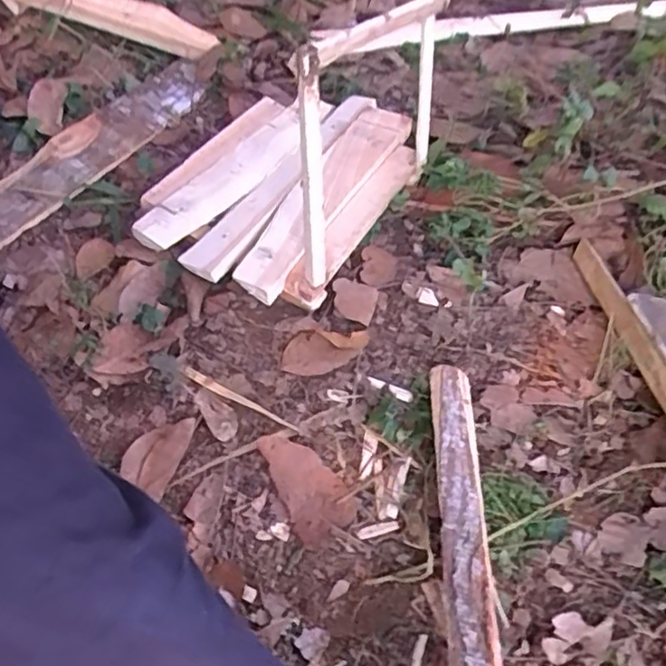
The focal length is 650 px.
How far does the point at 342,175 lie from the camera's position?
844 mm

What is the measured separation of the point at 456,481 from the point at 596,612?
0.481 feet

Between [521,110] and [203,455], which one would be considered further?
[521,110]

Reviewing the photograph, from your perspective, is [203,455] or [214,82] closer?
[203,455]

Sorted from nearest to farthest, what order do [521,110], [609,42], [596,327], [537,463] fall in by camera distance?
[537,463]
[596,327]
[521,110]
[609,42]

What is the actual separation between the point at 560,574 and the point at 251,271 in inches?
16.88

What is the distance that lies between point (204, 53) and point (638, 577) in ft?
2.97

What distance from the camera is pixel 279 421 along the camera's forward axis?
653 mm

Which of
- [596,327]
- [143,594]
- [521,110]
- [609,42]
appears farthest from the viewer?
[609,42]

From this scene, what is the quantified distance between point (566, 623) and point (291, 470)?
0.26 meters

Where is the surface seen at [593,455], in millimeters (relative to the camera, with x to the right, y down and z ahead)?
(248, 117, 629)

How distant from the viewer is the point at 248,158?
34.17 inches

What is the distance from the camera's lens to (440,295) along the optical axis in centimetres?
75.6

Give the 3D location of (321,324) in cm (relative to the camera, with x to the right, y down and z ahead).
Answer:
(-1.3, -1.0, 72.8)

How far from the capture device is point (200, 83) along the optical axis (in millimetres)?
994

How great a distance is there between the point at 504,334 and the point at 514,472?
17.6 cm

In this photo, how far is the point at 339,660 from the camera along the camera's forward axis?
51.9cm

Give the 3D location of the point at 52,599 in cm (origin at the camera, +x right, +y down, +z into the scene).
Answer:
(-10.5, 10.0, 24.4)

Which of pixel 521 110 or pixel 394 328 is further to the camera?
pixel 521 110

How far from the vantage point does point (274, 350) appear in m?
0.71

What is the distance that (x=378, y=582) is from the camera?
1.825 ft

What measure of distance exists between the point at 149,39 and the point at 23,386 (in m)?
0.91

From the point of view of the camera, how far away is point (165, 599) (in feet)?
0.89
